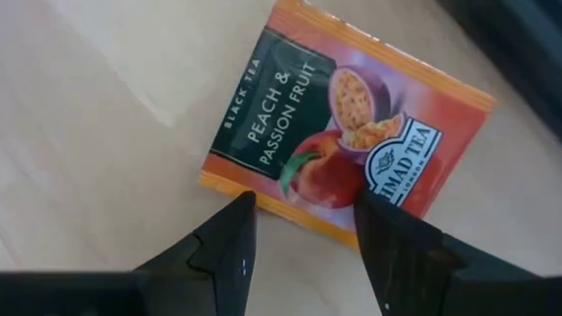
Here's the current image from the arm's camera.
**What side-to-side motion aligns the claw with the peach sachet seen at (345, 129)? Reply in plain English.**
To be in line with the peach sachet seen at (345, 129), the fingertips should slide 1.0 centimeters right.

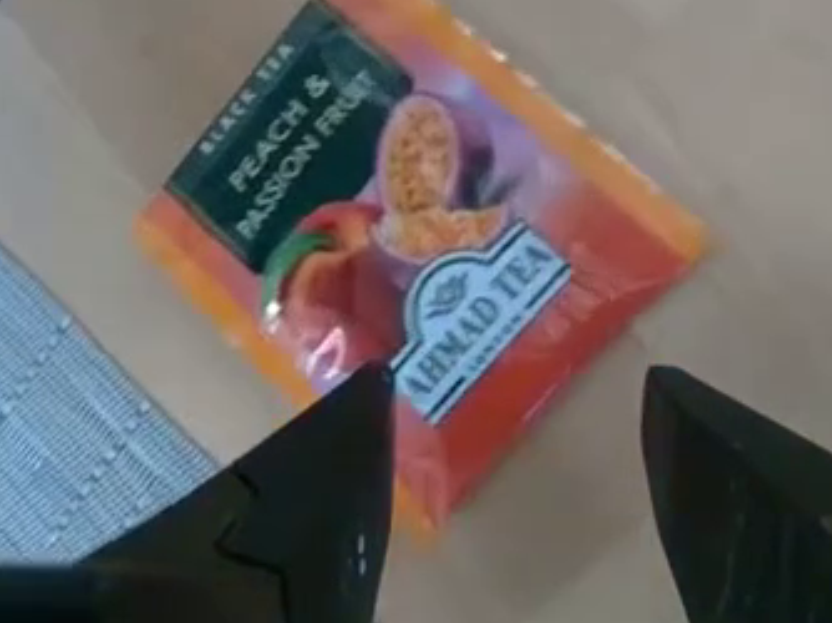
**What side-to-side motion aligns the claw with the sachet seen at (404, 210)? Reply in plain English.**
To be in line with the sachet seen at (404, 210), the fingertips should slide 1.8 centimeters left.

